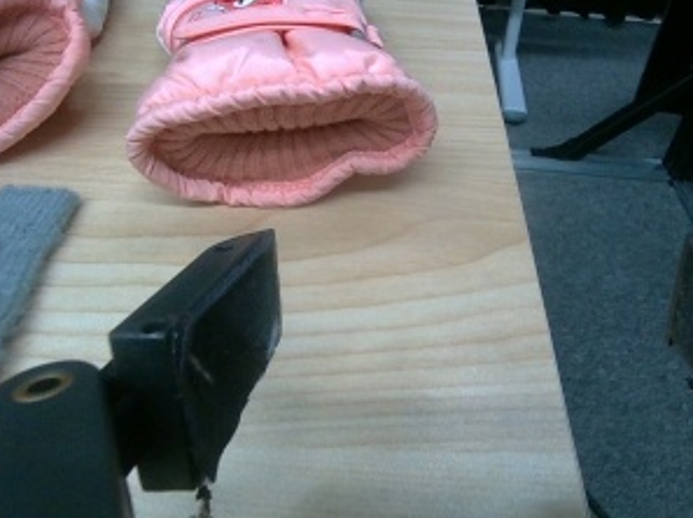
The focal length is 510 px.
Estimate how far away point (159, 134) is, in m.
0.154
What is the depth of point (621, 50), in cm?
187.0
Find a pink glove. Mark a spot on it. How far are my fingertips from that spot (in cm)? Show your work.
Where the fingertips would meet: at (463, 267), depth ≈ 11.2 cm
Pink glove: at (285, 108), depth ≈ 15.9 cm
Ahead = object depth - fingertip depth = 15.9 - 11.2 = 4.7 cm
Right of the fingertips ≈ -5.2 cm
Down from the fingertips ≈ -4.7 cm
Total distance = sqrt(ahead^2 + right^2 + down^2) = sqrt(4.7^2 + (-5.2)^2 + (-4.7)^2) = 8.4 cm
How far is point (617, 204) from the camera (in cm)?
119.9
